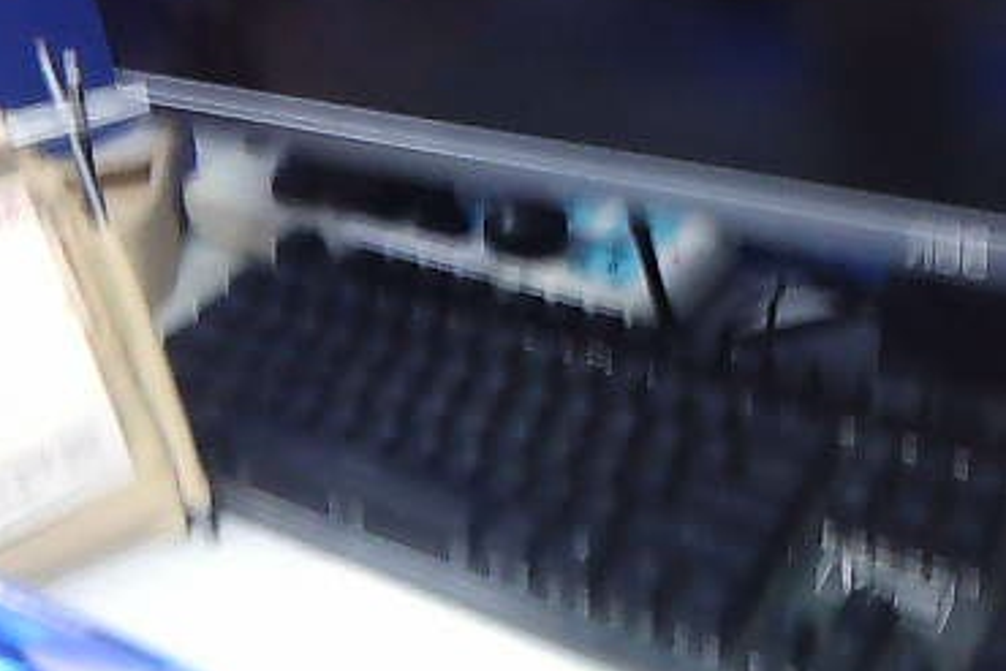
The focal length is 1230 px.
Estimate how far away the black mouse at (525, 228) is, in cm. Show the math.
Real size ≈ 3.7 cm
Endpoints: (485, 228), (566, 228)
Apparent size = 566 − 485 = 81 px
Depth = focal length × real size / apparent size = 1230 × 3.7 / 81 = 56.2 cm
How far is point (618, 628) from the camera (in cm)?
39.2
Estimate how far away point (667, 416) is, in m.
0.447
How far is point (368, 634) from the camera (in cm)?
42.5
